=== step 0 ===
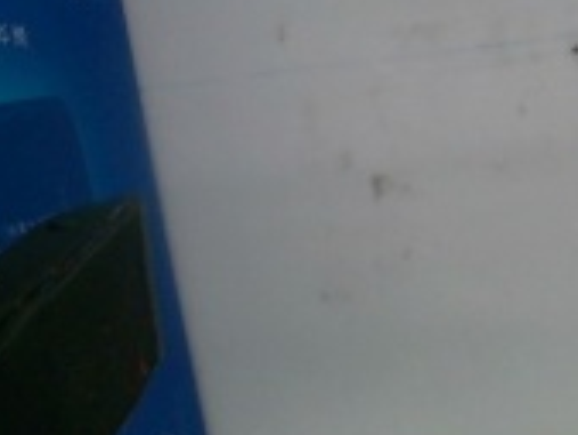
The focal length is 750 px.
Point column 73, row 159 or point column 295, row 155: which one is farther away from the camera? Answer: point column 295, row 155
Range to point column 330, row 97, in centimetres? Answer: 24 centimetres
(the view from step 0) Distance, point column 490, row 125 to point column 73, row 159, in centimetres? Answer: 12 centimetres
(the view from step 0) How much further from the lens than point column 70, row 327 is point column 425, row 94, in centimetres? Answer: 15 centimetres
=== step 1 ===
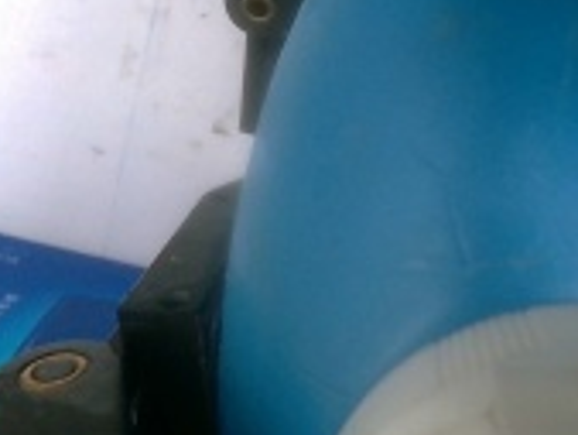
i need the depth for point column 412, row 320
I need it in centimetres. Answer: 7 centimetres
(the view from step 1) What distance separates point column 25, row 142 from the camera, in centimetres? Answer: 37 centimetres
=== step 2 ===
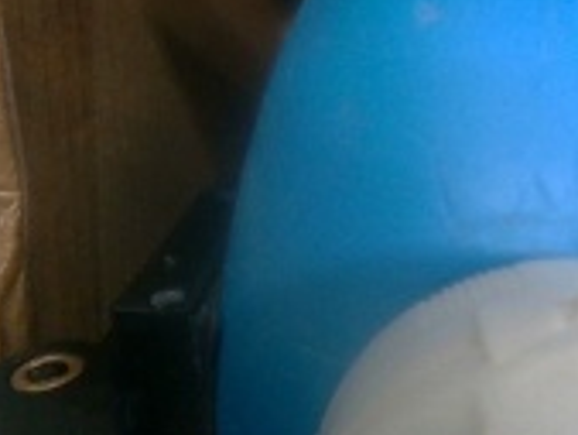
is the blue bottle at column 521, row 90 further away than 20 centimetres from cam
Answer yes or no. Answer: no
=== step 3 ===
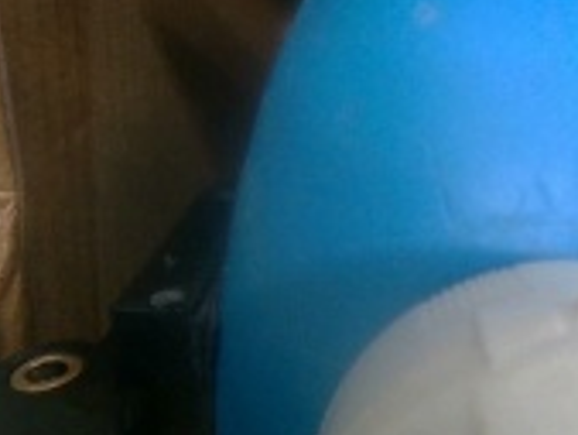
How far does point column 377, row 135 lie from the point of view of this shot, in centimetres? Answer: 7 centimetres
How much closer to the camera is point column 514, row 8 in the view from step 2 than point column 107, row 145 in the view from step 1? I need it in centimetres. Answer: 29 centimetres
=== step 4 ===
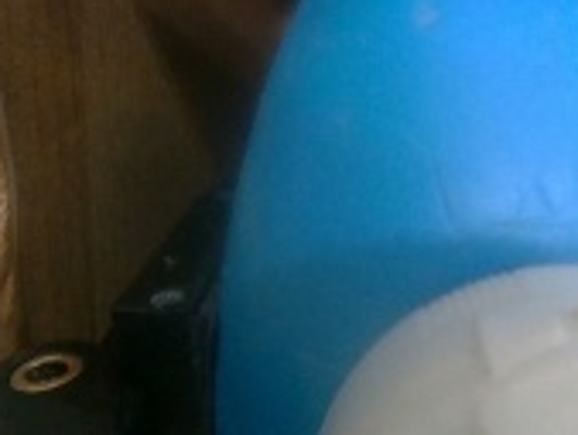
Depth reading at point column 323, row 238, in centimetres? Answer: 8 centimetres
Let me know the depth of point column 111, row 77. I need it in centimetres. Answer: 10 centimetres
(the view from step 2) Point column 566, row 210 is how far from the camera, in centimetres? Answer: 7 centimetres
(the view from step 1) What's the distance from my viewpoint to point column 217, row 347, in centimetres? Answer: 8 centimetres
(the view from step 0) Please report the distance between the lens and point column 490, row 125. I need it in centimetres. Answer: 23 centimetres
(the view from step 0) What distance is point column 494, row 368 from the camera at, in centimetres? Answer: 25 centimetres
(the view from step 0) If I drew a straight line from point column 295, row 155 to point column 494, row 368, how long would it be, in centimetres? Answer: 10 centimetres
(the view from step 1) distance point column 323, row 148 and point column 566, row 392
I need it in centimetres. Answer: 3 centimetres
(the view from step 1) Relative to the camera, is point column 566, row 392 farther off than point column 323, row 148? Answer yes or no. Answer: no
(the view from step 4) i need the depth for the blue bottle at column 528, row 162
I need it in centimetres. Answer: 7 centimetres
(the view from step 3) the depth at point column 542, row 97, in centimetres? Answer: 7 centimetres
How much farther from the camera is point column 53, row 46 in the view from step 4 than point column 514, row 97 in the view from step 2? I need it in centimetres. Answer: 2 centimetres
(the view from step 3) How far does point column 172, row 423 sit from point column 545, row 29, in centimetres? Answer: 6 centimetres
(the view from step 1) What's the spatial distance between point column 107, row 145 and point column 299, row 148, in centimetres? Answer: 30 centimetres
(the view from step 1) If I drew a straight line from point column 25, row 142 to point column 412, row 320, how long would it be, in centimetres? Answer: 33 centimetres
